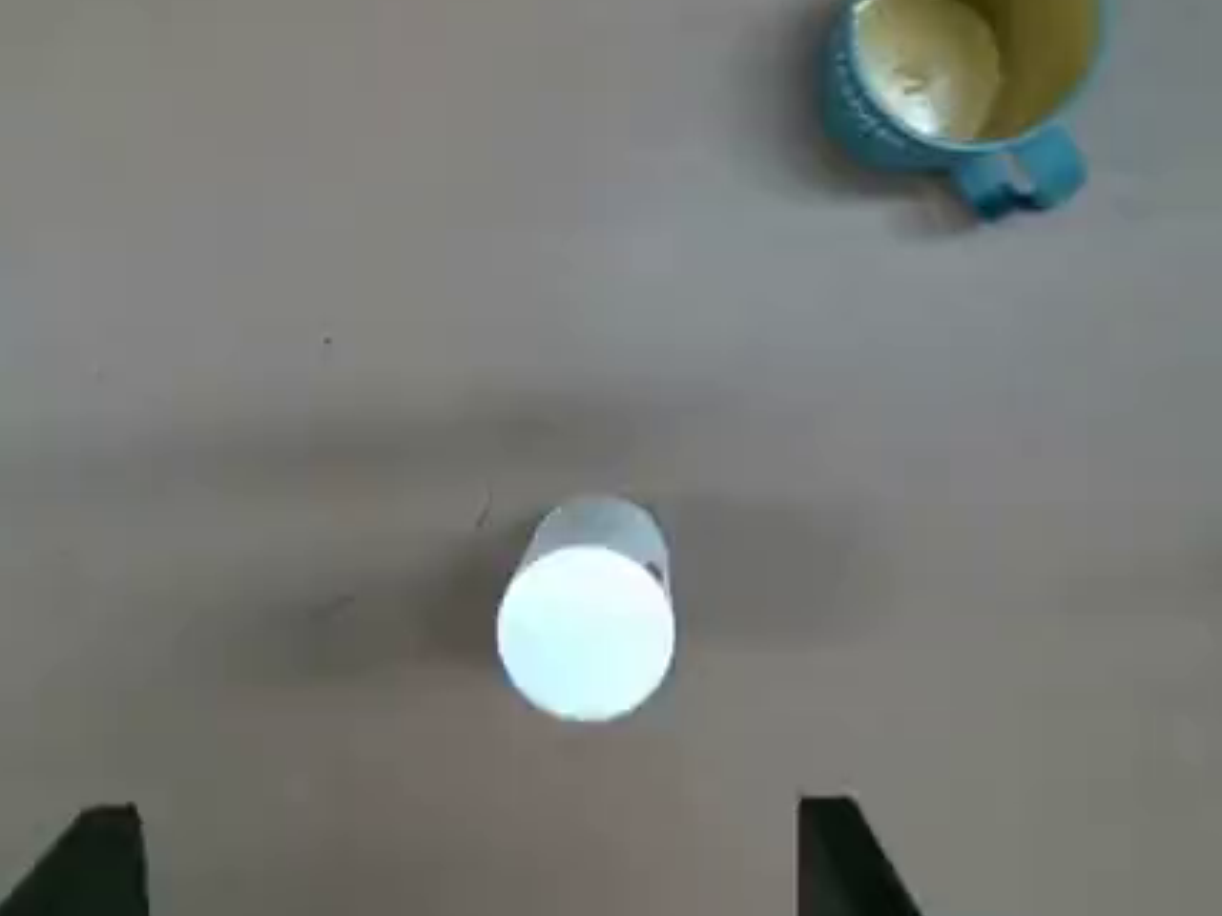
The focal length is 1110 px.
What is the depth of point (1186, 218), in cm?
43.4
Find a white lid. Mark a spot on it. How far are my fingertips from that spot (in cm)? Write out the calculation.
Where the fingertips would meet: pixel (481, 805), depth: about 15.6 cm
White lid: pixel (585, 619), depth: about 35.1 cm
Ahead = object depth - fingertip depth = 35.1 - 15.6 = 19.5 cm
Right of the fingertips: about 2.2 cm
Down from the fingertips: about 1.0 cm
Straight-line distance = sqrt(ahead^2 + right^2 + down^2) = sqrt(19.5^2 + 2.2^2 + 1.0^2) = 19.6 cm
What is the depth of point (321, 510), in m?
0.479
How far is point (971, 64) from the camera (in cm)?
43.3
